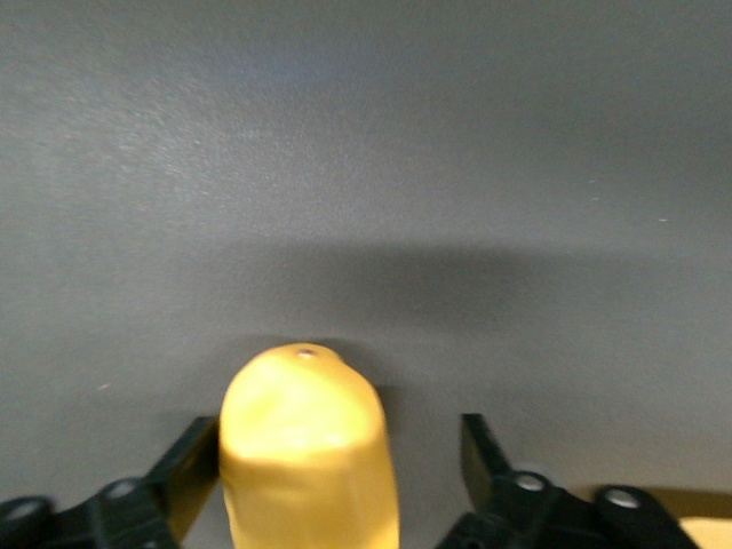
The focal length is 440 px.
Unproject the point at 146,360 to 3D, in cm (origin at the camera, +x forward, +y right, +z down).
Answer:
(16.8, -8.5, 3.1)

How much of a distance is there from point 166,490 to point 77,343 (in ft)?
0.267

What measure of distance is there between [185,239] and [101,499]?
3.51 inches

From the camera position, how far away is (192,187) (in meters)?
0.160

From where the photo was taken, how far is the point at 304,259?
168 mm

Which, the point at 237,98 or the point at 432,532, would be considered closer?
the point at 237,98

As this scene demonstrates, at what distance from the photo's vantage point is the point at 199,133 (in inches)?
6.21

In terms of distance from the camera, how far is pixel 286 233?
0.166 metres

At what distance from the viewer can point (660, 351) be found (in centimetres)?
18.7

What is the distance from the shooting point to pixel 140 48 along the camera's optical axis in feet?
0.498

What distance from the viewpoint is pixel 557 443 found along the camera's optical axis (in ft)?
0.621

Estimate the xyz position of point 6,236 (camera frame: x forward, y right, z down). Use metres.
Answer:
(0.157, -0.130, -0.015)

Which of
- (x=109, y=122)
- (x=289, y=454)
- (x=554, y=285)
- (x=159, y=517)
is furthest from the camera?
(x=554, y=285)

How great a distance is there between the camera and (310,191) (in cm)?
16.4

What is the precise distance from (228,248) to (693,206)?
18.6cm

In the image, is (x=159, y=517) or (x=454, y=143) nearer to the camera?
(x=159, y=517)

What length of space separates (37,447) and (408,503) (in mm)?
149
